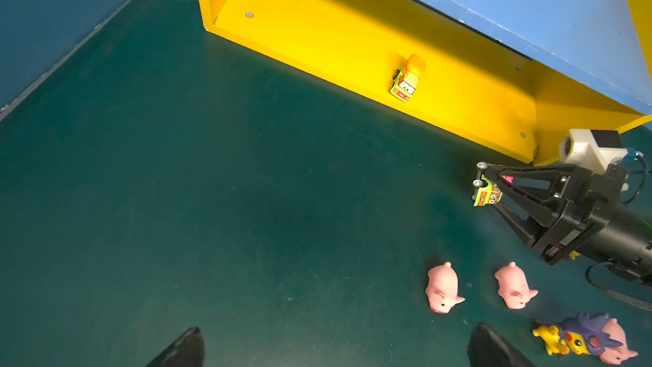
Considering the pig located at (442, 276) and the small yellow toy located at (410, 73), the one nearest the gripper tips turns out to be the pig.
